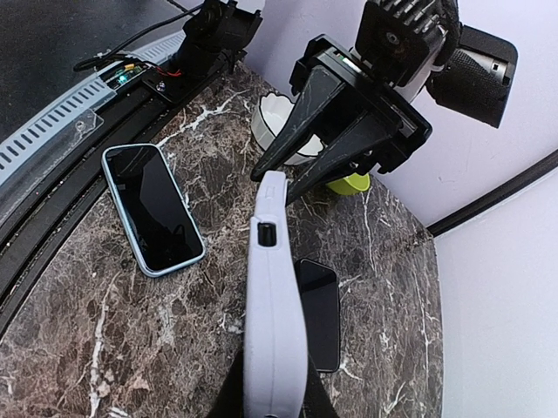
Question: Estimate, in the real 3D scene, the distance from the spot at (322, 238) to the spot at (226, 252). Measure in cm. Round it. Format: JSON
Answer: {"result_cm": 18}

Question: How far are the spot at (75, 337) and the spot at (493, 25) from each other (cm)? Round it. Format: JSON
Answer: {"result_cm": 82}

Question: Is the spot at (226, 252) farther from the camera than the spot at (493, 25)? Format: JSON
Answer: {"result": false}

